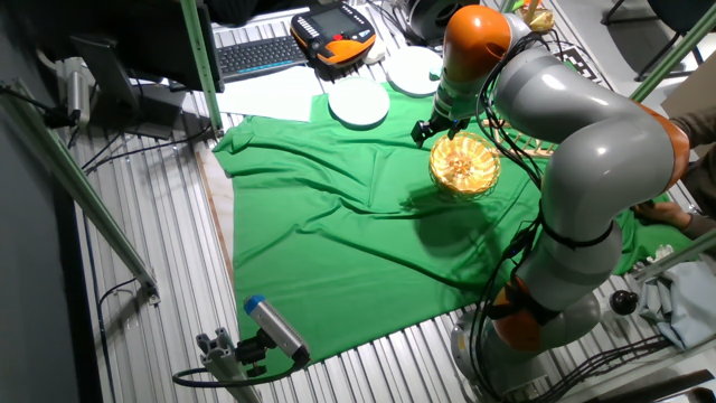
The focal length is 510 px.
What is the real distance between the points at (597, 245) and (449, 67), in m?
0.470
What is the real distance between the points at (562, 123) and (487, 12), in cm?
27.8
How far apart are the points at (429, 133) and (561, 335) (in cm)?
56.5
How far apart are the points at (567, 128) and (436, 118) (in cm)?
42.1
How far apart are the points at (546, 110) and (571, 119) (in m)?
0.041
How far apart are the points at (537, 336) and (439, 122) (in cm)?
53.7
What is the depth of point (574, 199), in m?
0.724
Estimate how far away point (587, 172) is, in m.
0.703
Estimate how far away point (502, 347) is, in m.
0.992
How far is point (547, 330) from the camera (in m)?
0.935
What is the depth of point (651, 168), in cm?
70.5
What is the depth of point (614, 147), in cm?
70.6
